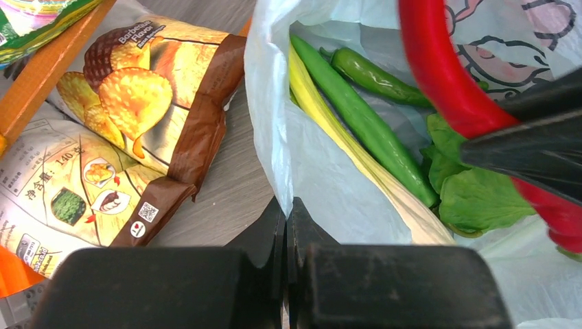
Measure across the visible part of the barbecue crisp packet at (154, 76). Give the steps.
True span ≈ 13.7 cm
Endpoints: (122, 149), (180, 21)
Span in pixels = sqrt((180 - 122)^2 + (149 - 21)^2) = 141 px
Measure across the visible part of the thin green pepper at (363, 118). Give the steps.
True span ≈ 3.0 cm
Endpoints: (351, 129), (373, 110)
Span in pixels = sqrt((373 - 351)^2 + (129 - 110)^2) = 29 px
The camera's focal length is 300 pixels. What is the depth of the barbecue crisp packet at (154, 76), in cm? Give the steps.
Depth = focal length * true span / span in pixels = 300 * 13.7 / 141 = 29.1 cm
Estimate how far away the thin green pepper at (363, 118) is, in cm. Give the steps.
Depth = focal length * true span / span in pixels = 300 * 3.0 / 29 = 31.0 cm
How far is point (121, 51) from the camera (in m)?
0.262
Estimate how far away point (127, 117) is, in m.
0.277
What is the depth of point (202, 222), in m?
0.346
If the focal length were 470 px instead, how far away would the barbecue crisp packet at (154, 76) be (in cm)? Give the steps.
Depth = focal length * true span / span in pixels = 470 * 13.7 / 141 = 45.7 cm
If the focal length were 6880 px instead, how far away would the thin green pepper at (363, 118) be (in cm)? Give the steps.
Depth = focal length * true span / span in pixels = 6880 * 3.0 / 29 = 711.7 cm
